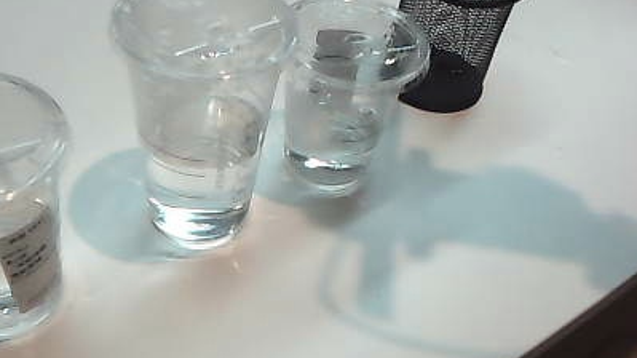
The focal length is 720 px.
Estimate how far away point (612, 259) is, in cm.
48.3
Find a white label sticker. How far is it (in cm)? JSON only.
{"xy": [27, 254], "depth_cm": 35.5}
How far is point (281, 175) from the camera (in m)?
0.508
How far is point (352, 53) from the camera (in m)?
0.428
